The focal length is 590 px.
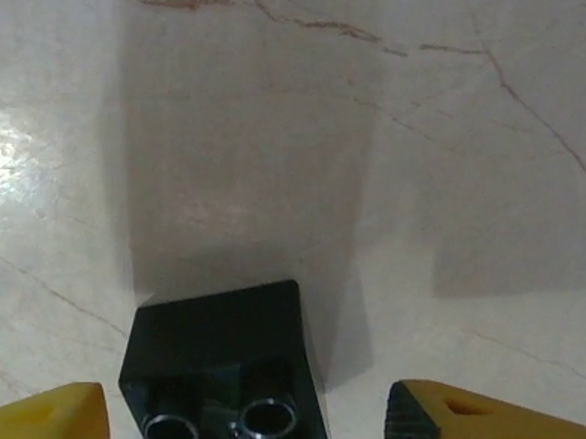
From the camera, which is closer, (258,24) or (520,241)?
(258,24)

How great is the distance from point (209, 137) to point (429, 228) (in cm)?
4.2

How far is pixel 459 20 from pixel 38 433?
8.1 centimetres

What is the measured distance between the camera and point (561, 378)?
127 millimetres

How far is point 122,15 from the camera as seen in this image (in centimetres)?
8.4

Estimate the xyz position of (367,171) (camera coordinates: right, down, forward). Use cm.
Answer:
(1.2, -0.8, 10.0)

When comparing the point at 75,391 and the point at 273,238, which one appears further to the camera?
the point at 273,238

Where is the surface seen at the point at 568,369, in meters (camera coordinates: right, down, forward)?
(0.056, 0.030, 0.126)

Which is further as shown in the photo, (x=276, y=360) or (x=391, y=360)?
(x=391, y=360)

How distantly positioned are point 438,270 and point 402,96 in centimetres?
3.5

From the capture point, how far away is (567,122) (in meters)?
0.098

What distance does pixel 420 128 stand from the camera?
0.316ft

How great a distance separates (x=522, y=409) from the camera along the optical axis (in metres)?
0.082

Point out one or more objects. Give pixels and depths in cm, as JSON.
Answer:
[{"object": "black lego", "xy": [228, 396], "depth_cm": 9.9}]

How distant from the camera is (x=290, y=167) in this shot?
9.8 cm

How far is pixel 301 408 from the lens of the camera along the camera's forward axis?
0.333 ft

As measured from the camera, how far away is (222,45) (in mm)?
87

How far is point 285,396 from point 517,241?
1.97 inches
